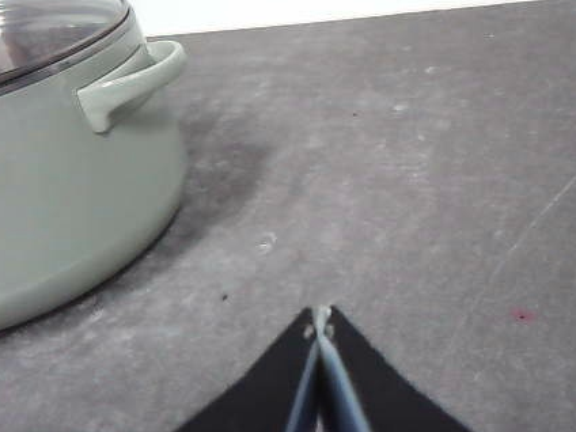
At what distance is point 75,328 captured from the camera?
1.146 ft

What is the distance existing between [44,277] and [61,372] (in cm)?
5.0

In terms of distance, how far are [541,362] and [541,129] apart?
0.744 ft

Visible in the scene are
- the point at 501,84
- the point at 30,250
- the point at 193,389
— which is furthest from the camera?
the point at 501,84

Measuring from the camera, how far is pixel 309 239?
0.378 m

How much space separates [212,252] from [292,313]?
84 mm

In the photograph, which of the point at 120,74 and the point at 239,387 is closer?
the point at 239,387

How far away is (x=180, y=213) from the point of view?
43.2cm

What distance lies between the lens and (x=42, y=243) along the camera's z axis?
321 millimetres

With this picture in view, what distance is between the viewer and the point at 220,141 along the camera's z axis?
523mm

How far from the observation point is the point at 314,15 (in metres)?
0.776

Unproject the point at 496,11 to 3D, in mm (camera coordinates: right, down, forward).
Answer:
(236, -232, 680)

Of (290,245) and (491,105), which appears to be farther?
(491,105)

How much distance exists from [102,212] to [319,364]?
252 mm

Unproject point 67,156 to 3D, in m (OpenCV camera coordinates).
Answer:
(-0.111, -0.030, 0.316)

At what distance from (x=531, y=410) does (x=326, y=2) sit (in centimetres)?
62.5

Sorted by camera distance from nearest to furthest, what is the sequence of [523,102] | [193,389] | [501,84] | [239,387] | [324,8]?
[239,387]
[193,389]
[523,102]
[501,84]
[324,8]

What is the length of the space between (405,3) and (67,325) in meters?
0.568

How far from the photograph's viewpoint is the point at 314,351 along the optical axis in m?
0.108

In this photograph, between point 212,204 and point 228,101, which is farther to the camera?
point 228,101

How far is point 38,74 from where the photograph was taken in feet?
0.985

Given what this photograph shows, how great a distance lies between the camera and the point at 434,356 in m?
0.280

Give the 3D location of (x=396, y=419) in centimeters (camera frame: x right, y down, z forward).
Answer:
(1.5, 2.8, 8.4)
